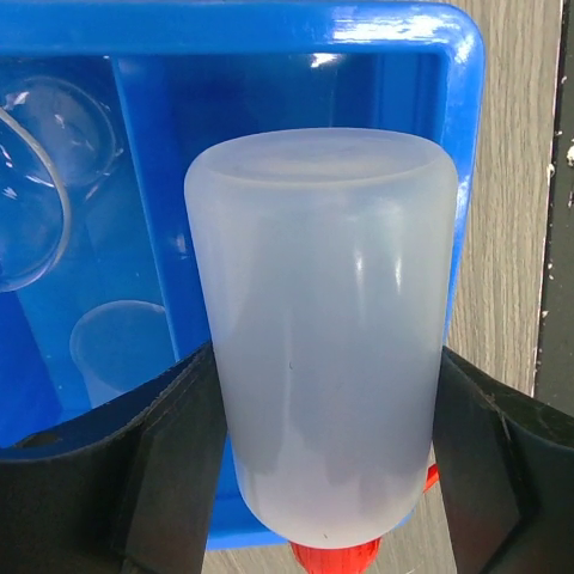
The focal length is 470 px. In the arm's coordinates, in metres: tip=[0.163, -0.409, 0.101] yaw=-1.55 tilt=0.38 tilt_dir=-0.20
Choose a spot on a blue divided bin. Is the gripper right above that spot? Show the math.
Blue divided bin: pixel (254, 24)
Spot straight below the gripper: (327, 347)
Error right in the image ≈ -0.016 m
Error up in the image ≈ 0.089 m
Image right, in the arm's axes = (cos(yaw), sin(yaw)) = (cos(-1.55), sin(-1.55)) = (0.021, -1.000)
Image up, in the arm's axes = (-sin(yaw), cos(yaw)) = (1.000, 0.021)
Move = error right × image right + error up × image up = -0.016 × (0.021, -1.000) + 0.089 × (1.000, 0.021) = (0.089, 0.018) m
Goal = tip + move = (0.163, -0.409) + (0.089, 0.018) = (0.252, -0.391) m
Length of the move = √(0.089² + 0.018²) = 0.091 m
Lined up (within 0.02 m)? 0.091 ≥ 0.02, so no
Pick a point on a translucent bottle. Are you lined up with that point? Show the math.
Translucent bottle: pixel (319, 323)
Spot straight below the gripper: (327, 347)
Error right in the image ≈ -0.004 m
Error up in the image ≈ 0.037 m
Image right, in the arm's axes = (cos(yaw), sin(yaw)) = (cos(-1.55), sin(-1.55)) = (0.021, -1.000)
Image up, in the arm's axes = (-sin(yaw), cos(yaw)) = (1.000, 0.021)
Move = error right × image right + error up × image up = -0.004 × (0.021, -1.000) + 0.037 × (1.000, 0.021) = (0.037, 0.005) m
Goal = tip + move = (0.163, -0.409) + (0.037, 0.005) = (0.200, -0.404) m
Length of the move = √(0.037² + 0.005²) = 0.037 m
Lined up (within 0.02 m)? 0.037 ≥ 0.02, so no
